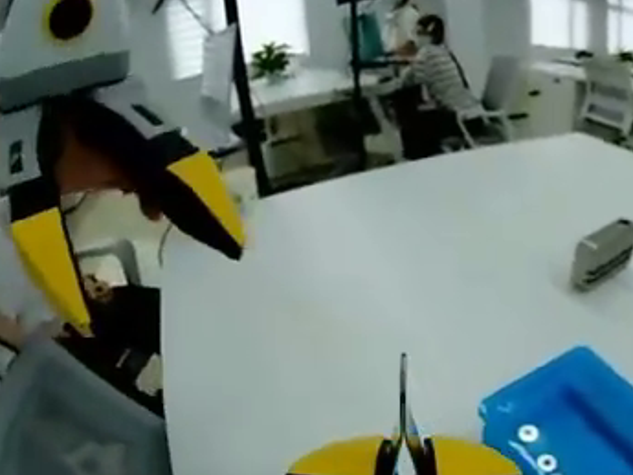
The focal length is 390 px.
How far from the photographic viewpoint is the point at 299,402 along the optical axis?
13.81 inches

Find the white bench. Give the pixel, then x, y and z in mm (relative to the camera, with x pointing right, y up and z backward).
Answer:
(417,277), at (129, -52, -486)

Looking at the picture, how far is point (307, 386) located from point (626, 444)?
1.000 feet

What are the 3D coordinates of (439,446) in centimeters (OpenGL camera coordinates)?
(3.1, -5.6, -9.0)

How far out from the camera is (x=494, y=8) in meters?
3.258

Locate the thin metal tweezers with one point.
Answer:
[402,402]

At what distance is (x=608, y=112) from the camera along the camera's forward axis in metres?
2.157

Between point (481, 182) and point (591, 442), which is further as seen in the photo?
point (481, 182)

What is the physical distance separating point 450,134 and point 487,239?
193.3 cm

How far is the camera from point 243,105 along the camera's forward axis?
0.891 m

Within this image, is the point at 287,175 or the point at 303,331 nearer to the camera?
the point at 303,331

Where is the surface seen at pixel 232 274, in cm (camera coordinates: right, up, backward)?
(-12.7, -5.3, -57.1)

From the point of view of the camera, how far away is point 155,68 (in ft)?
12.207

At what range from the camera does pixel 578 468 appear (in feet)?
0.714

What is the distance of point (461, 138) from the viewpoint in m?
2.226

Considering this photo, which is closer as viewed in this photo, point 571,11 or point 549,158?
point 549,158

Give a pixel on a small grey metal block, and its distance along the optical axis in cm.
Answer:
(604,254), 37.3 cm

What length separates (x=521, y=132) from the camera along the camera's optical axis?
320.8cm

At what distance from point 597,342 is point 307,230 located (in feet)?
1.522

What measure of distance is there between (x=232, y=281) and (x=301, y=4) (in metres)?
4.218
